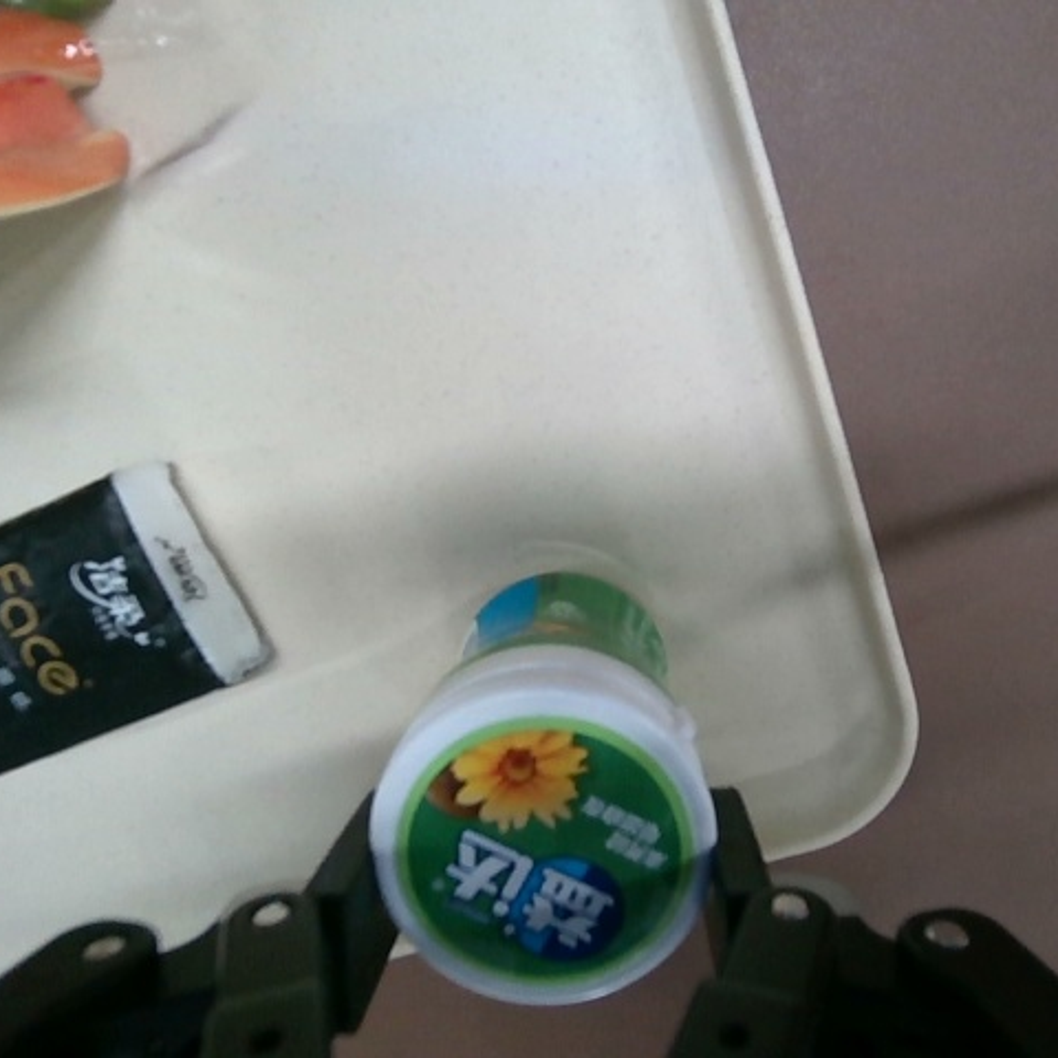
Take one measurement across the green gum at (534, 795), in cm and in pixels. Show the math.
True size ≈ 5.1 cm
Endpoints: (371, 839), (696, 752)
Apparent size = √((696 - 371)² + (839 - 752)²) = 336 px
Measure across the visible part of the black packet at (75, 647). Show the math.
True size ≈ 5.2 cm
Endpoints: (19, 519), (112, 731)
Apparent size = √((112 - 19)² + (731 - 519)²) = 232 px
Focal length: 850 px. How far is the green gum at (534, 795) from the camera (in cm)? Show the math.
Distance = focal length × true size / apparent size = 850 × 5.1 / 336 = 12.9 cm
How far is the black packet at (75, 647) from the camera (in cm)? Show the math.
Distance = focal length × true size / apparent size = 850 × 5.2 / 232 = 19.1 cm
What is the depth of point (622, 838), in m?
0.129
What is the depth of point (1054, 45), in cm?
17.6
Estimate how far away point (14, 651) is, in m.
0.190
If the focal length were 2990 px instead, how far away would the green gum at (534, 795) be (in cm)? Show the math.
Distance = focal length × true size / apparent size = 2990 × 5.1 / 336 = 45.4 cm
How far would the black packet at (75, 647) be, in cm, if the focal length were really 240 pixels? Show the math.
Distance = focal length × true size / apparent size = 240 × 5.2 / 232 = 5.4 cm
